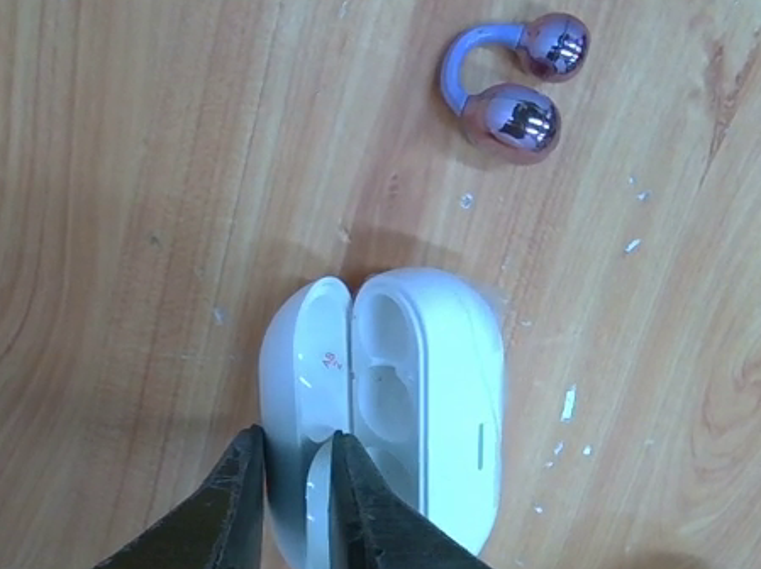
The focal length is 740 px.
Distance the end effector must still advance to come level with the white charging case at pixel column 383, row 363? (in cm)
The white charging case is 0.8 cm ahead.
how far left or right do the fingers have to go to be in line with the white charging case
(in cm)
I'd say 1.7 cm to the right.
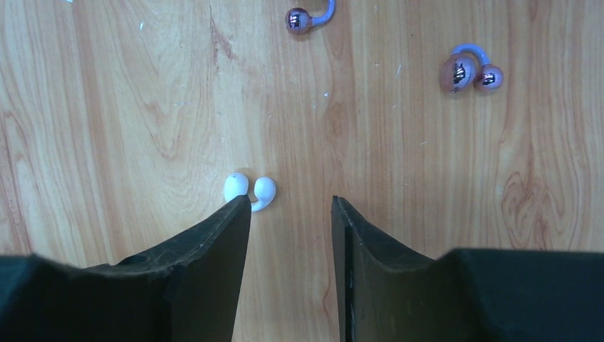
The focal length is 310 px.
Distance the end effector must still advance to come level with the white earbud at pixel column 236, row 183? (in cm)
The white earbud at pixel column 236, row 183 is 1.8 cm ahead.
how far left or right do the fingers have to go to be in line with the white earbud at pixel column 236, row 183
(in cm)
I'd say 2.8 cm to the left.
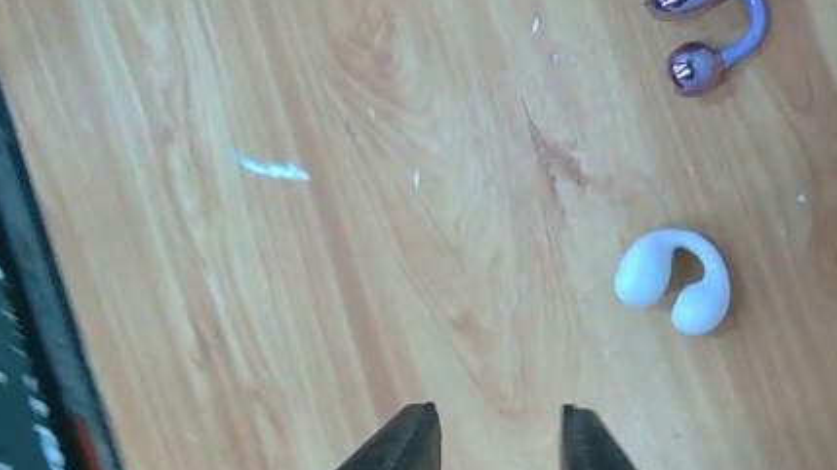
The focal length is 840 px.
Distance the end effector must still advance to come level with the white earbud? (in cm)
The white earbud is 6.2 cm ahead.
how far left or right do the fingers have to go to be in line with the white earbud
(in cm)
I'd say 3.6 cm to the right.
